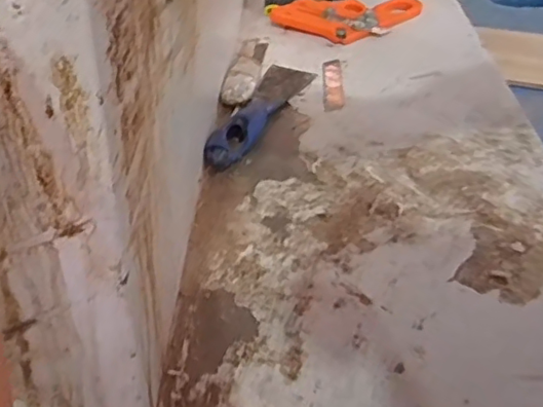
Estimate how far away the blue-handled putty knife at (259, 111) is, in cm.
52.1
